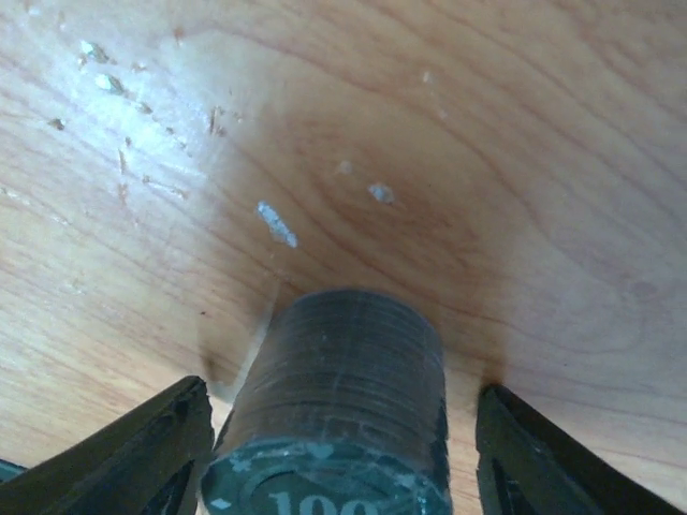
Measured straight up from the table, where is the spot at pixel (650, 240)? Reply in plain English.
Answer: It's 0.0 inches up.
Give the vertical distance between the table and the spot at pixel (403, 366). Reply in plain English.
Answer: Its height is 0.6 inches.
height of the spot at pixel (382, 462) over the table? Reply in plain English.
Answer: Its height is 1.3 inches.
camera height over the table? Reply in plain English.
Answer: It's 2.7 inches up.
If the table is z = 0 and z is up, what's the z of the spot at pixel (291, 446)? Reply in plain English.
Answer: It's 1.3 inches up.
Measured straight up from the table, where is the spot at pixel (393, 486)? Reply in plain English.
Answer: It's 1.3 inches up.
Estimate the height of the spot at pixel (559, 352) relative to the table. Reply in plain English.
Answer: It's 0.0 inches up.
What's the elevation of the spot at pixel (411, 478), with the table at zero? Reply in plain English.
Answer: It's 1.3 inches up.
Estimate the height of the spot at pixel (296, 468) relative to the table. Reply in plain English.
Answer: Its height is 1.3 inches.
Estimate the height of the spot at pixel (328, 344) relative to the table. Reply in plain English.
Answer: It's 0.6 inches up.
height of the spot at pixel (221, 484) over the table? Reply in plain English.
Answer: Its height is 1.3 inches.
